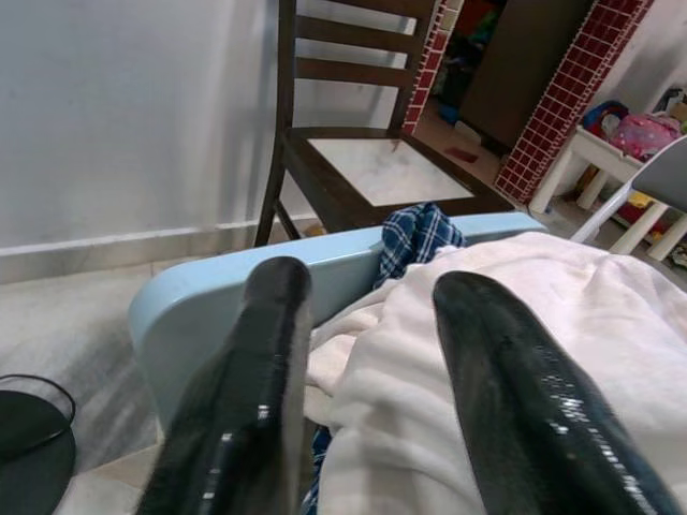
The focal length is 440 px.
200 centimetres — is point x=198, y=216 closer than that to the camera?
Yes
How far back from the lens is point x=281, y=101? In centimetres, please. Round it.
Looks like 91 centimetres.
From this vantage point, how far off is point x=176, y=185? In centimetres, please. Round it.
It's 100 centimetres away.
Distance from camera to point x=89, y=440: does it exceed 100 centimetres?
No
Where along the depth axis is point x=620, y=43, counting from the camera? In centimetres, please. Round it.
150 centimetres, roughly.
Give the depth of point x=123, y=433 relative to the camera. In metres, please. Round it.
Depth: 0.79 metres.
